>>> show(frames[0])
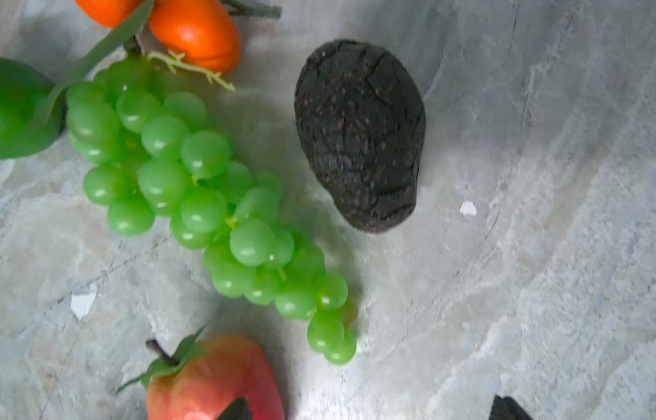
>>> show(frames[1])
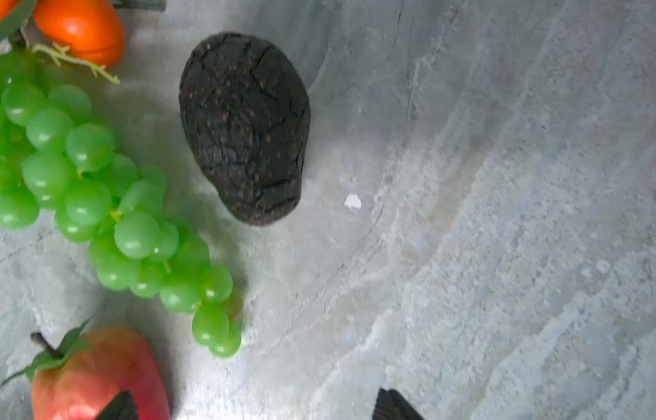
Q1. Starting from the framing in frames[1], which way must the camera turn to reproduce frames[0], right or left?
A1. left

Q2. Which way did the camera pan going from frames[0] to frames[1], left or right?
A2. right

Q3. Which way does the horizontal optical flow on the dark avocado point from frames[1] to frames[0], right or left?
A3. right

